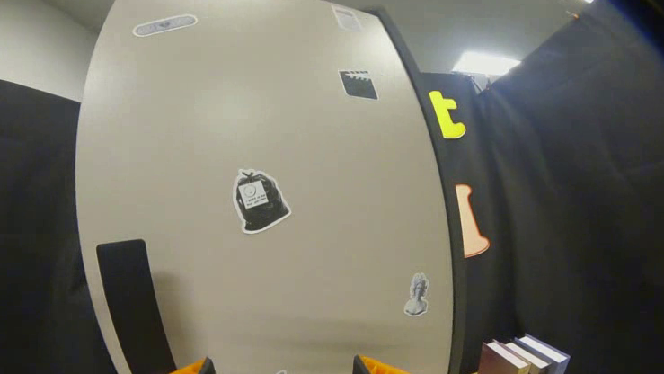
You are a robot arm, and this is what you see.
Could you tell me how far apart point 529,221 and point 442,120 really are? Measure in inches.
21.0 in
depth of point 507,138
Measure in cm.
94.6 cm
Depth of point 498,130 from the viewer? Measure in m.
0.980 m
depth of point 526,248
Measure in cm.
84.0 cm
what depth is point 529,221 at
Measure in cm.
85.1 cm
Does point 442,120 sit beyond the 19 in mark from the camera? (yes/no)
yes
